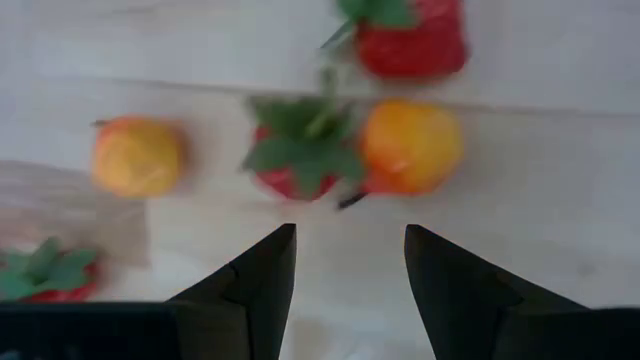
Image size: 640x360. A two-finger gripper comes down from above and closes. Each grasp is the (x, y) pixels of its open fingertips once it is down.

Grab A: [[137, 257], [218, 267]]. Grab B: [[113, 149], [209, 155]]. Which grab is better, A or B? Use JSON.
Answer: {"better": "B", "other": "misses"}

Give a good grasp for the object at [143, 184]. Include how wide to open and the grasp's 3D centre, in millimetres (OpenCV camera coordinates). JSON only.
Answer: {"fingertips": [[100, 94], [208, 221]], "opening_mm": 68, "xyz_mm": [-69, -9, 134]}

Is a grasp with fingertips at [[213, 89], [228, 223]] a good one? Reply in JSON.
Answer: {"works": false, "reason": "misses"}

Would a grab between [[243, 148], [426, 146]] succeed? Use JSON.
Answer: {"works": false, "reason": "finger_hits_object"}

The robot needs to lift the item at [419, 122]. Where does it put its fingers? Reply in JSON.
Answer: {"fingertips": [[359, 217], [361, 62]]}

